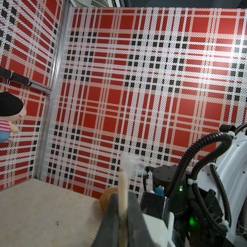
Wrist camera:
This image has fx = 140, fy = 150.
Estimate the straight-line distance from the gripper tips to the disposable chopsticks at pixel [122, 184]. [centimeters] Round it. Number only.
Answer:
3
